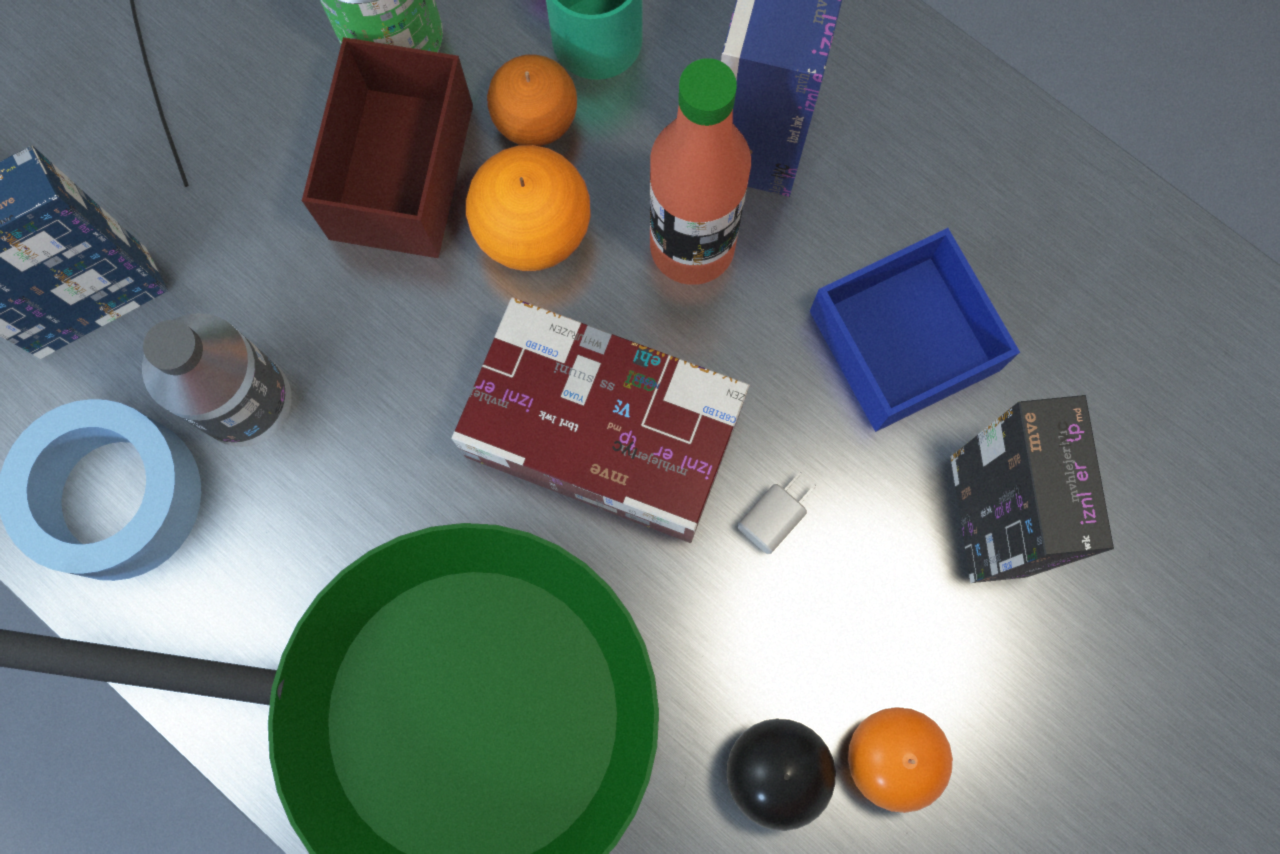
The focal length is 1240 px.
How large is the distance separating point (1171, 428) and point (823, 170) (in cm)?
29.7

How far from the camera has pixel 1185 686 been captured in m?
0.803

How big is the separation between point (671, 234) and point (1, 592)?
1399mm

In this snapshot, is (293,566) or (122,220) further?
(122,220)

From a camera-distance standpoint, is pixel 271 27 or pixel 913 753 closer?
pixel 913 753

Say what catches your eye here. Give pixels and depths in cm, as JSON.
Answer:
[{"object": "bin", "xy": [389, 147], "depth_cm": 88.5}, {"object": "ball", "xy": [781, 774], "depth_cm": 72.8}]

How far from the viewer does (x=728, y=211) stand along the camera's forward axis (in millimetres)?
749

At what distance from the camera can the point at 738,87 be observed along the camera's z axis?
0.745 metres

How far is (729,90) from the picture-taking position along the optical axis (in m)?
0.644

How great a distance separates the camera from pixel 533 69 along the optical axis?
839mm

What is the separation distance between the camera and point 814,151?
2.905 feet

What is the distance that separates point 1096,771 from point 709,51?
561 millimetres

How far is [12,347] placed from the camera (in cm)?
85.8

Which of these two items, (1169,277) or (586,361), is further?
(1169,277)

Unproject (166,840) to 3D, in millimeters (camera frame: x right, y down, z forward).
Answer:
(-647, 565, 1691)

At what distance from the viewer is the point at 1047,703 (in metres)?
0.801

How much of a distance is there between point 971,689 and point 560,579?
0.905 feet

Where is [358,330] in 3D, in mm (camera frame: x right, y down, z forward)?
(-195, -67, 859)
